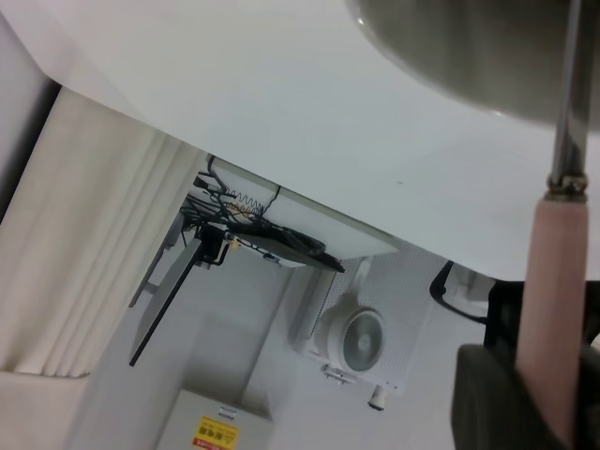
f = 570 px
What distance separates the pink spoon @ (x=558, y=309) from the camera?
106 millimeters
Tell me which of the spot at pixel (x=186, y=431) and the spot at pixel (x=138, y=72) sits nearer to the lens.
the spot at pixel (x=138, y=72)
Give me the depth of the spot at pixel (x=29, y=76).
634 millimeters
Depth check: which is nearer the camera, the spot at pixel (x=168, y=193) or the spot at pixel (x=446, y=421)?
the spot at pixel (x=168, y=193)
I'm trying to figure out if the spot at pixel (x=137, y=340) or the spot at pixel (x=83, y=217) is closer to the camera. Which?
the spot at pixel (x=83, y=217)
